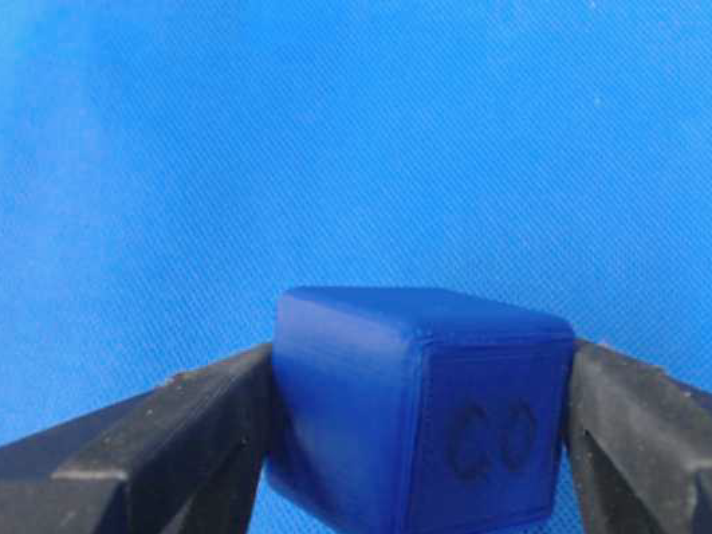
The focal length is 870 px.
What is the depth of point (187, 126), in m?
0.210
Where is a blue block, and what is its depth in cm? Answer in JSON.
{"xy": [414, 416], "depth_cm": 12.3}
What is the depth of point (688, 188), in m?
0.198
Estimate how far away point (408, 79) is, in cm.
21.0
